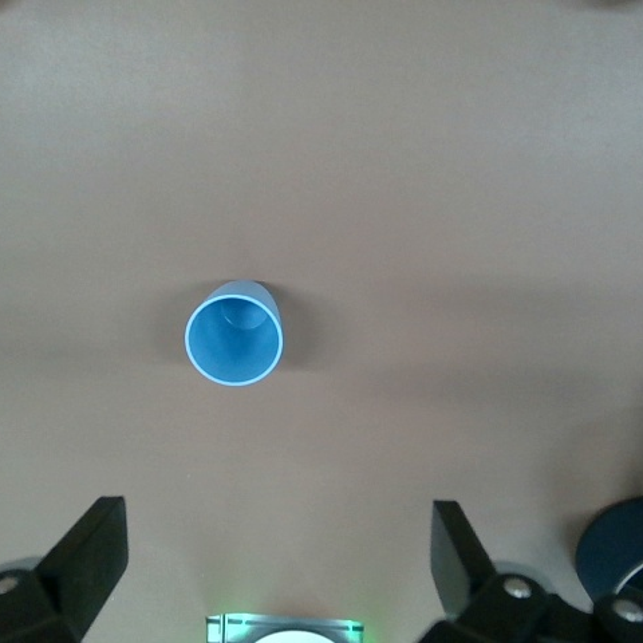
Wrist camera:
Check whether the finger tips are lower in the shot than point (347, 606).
No.
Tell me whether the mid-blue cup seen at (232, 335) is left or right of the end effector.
Looks like left.
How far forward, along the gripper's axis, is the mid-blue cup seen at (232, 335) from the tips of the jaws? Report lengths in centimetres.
About 34.4cm.
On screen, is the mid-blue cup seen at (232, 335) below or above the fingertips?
In the image, the mid-blue cup seen at (232, 335) is above the fingertips.
